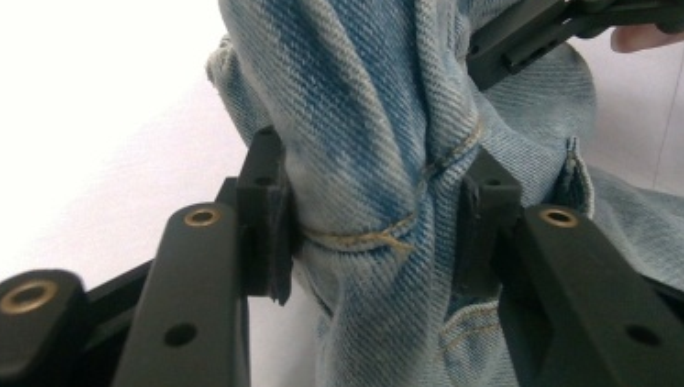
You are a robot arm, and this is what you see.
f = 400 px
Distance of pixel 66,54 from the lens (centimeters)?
Maybe 21.3 cm.
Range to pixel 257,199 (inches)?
Approximately 3.1 in.
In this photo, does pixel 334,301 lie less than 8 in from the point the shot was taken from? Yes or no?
yes
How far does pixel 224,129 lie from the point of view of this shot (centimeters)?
Somewhere near 20.5 cm.
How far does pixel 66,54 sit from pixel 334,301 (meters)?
Estimated: 0.217 m.
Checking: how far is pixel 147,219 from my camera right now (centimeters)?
It's about 17.6 cm away.
